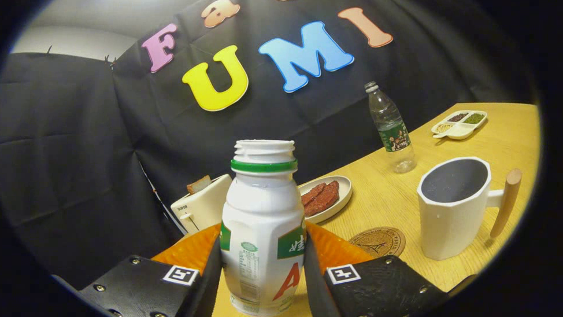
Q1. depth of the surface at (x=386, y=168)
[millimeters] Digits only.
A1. 408

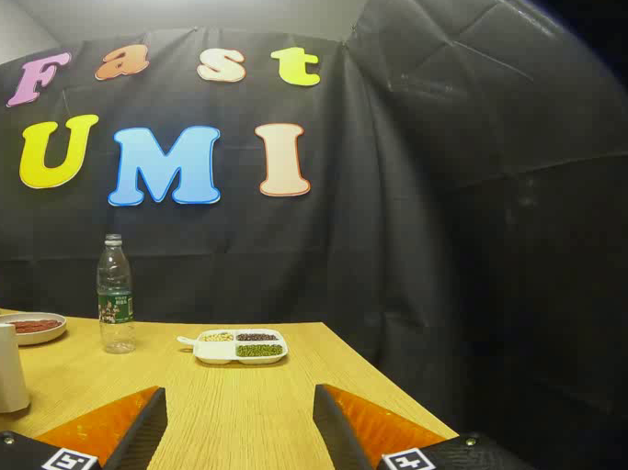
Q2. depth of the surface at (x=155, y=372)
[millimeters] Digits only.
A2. 337

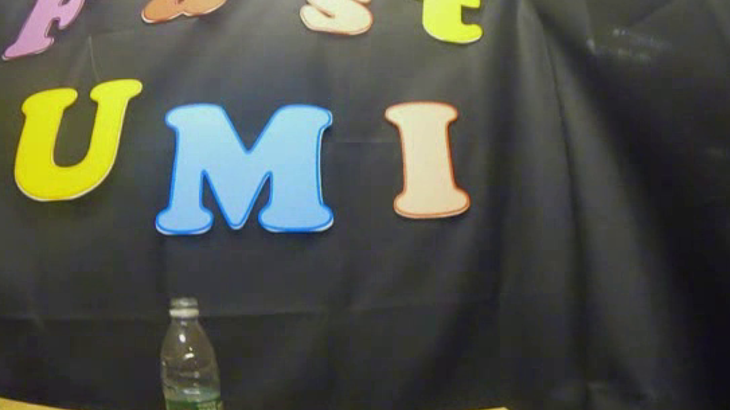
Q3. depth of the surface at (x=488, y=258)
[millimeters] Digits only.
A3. 824

